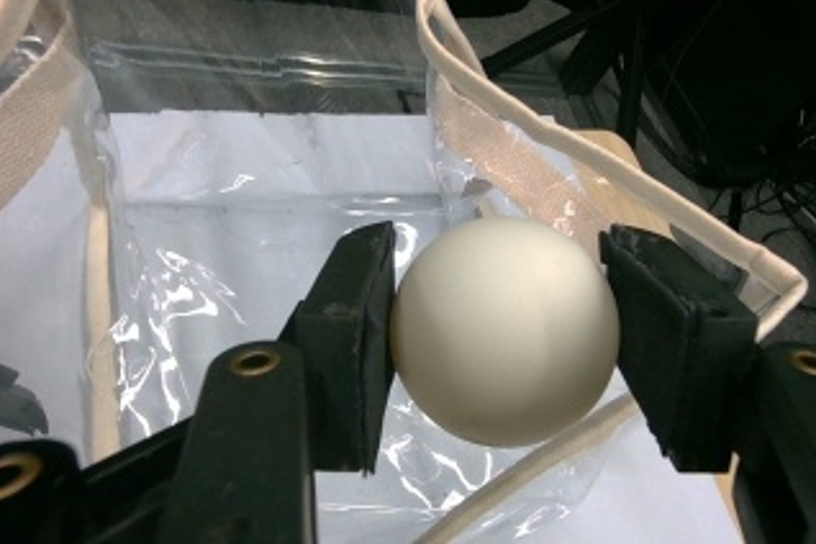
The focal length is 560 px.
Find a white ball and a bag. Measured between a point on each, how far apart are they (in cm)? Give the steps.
White ball: pixel (504, 319), depth ≈ 8.3 cm
Bag: pixel (155, 155), depth ≈ 34.2 cm
Difference in the image plane ≈ 20.2 cm
Depth difference = 34.2 - 8.3 = 25.9 cm
Distance = sqrt(difference in the image plane^2 + depth difference^2) = sqrt(20.2^2 + 25.9^2) = 32.8 cm
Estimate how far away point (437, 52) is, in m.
0.210
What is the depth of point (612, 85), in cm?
159.5
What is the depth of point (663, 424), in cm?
7.9
